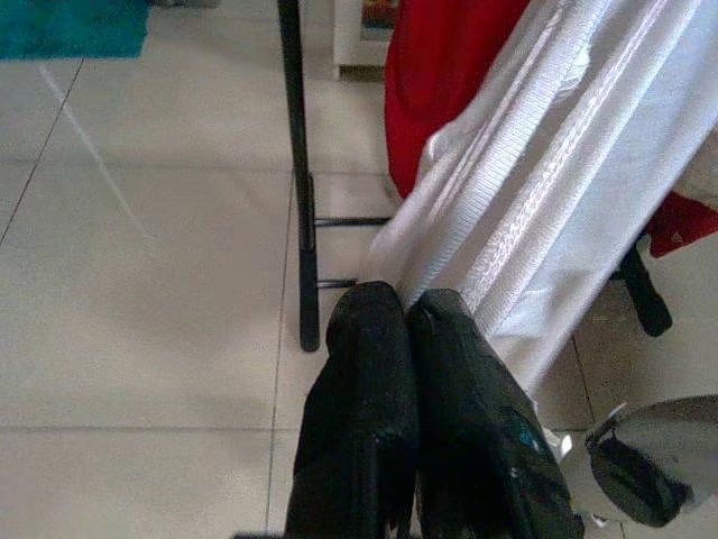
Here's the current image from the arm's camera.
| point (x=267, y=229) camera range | 89.8 cm. |
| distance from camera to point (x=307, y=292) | 81.5 cm. |
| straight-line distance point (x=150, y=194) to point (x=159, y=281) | 19.7 cm. |
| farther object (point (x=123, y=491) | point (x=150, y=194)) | Point (x=150, y=194). |
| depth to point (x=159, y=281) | 83.3 cm. |
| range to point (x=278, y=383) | 76.8 cm. |
